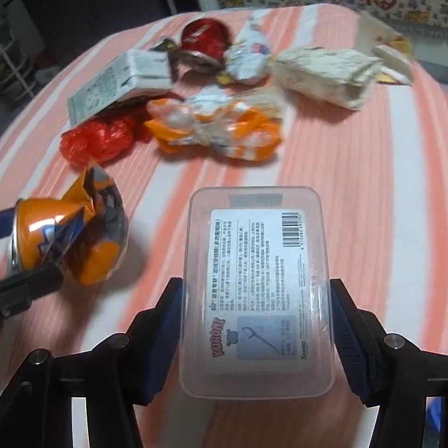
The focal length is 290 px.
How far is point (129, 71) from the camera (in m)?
0.195
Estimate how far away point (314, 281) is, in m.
0.100
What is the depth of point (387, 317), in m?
0.149
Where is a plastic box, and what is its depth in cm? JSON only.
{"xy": [255, 313], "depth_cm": 9.5}
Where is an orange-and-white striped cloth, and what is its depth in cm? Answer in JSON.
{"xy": [396, 174], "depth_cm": 19.3}
